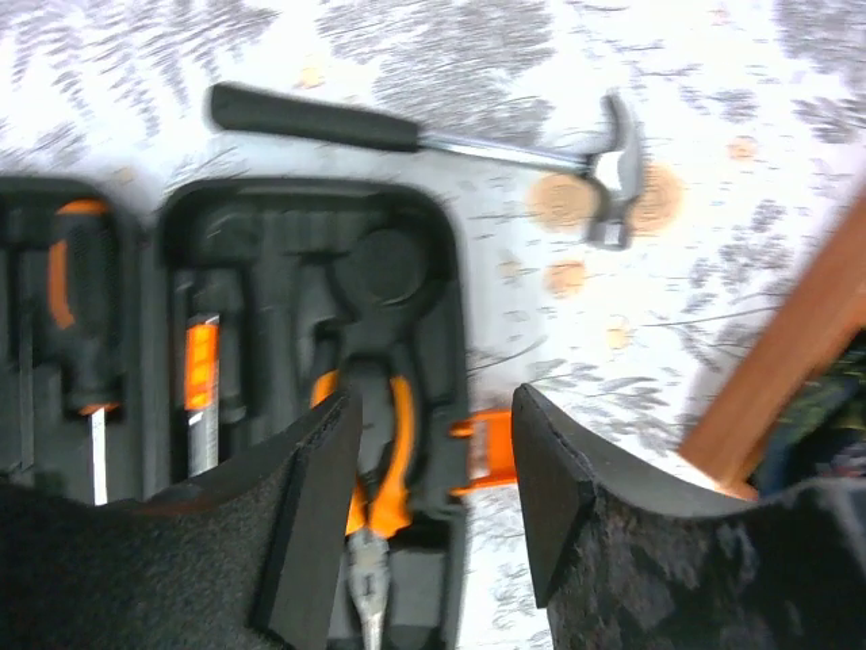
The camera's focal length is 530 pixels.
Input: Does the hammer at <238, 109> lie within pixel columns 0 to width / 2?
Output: yes
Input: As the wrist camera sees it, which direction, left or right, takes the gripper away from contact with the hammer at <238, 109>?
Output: right
